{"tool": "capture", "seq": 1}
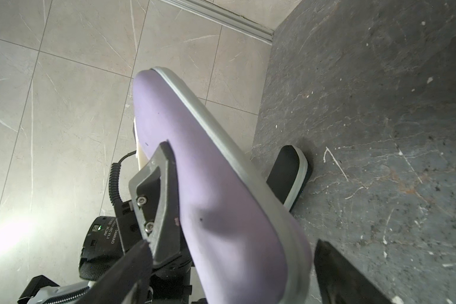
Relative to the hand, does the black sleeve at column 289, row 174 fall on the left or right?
Right
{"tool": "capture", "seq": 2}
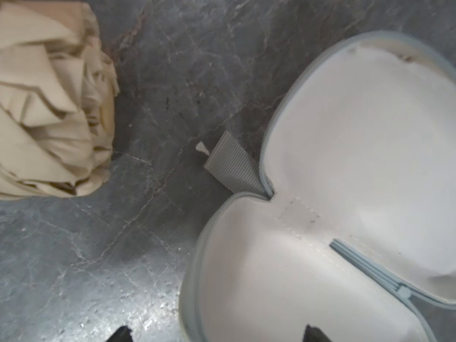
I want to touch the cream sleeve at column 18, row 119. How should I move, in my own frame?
0.060 m to the left, 0.076 m up and 0.009 m forward
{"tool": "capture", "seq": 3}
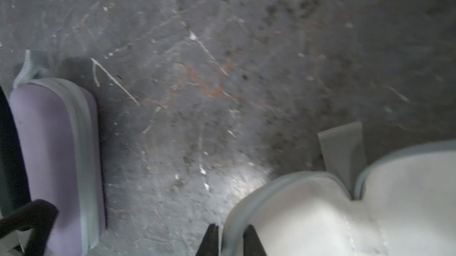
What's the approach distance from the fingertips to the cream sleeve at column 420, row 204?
0.006 m
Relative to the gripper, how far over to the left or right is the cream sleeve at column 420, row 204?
0.096 m to the right
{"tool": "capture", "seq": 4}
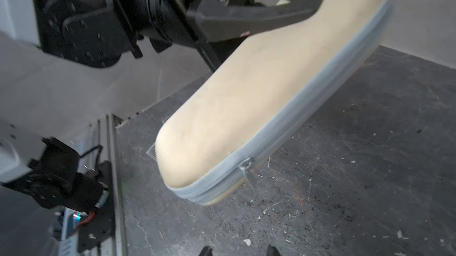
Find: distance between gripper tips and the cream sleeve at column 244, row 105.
0.079 m
